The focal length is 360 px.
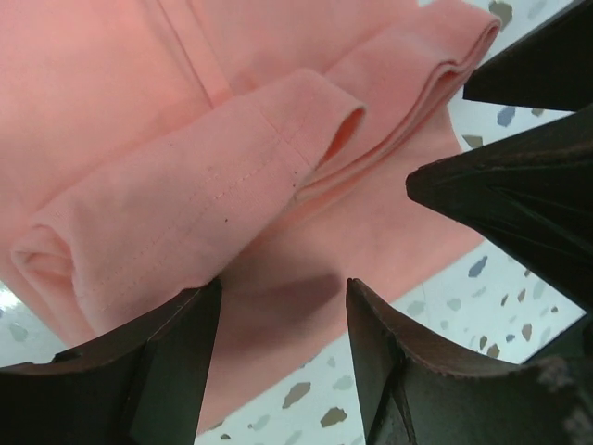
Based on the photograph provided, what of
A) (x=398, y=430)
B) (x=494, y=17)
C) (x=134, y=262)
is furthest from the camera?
(x=494, y=17)

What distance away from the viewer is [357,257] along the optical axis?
16.3cm

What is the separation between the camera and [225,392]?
152 mm

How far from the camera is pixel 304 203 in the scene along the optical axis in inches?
5.72

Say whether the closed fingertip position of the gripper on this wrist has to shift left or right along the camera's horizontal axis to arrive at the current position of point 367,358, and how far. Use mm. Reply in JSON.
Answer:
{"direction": "right", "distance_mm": 27}

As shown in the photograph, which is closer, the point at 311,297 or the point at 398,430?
the point at 398,430

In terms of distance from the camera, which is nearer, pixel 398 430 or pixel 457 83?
pixel 398 430

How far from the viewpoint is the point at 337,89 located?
4.82 inches

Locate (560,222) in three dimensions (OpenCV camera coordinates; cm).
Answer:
(7.0, -0.1, 9.6)

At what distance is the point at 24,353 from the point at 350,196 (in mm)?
149

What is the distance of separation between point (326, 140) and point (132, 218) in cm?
6.9

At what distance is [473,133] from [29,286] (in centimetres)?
23.3

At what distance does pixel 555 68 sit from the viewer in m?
0.129

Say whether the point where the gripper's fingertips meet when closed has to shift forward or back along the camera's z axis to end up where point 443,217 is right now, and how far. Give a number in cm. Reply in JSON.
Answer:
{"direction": "forward", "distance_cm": 3.3}

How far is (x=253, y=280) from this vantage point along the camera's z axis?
0.482ft

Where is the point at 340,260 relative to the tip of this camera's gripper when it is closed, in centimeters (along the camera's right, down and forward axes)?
(2.5, -0.9, 1.1)

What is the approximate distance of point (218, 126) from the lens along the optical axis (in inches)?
4.87

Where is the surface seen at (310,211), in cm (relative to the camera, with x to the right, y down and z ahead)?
(0.3, -0.6, 15.0)

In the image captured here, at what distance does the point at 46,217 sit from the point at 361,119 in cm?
11.0

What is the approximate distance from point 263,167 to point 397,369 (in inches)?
2.88

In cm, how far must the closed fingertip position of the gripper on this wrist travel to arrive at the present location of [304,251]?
1.7

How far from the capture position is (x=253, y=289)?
0.483ft

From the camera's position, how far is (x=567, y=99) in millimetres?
136

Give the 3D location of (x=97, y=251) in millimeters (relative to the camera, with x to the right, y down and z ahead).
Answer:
(-66, 8, 115)

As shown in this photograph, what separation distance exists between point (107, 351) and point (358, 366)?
0.076 meters

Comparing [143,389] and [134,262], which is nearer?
[143,389]

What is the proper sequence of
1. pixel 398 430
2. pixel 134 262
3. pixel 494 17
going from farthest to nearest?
pixel 494 17, pixel 134 262, pixel 398 430
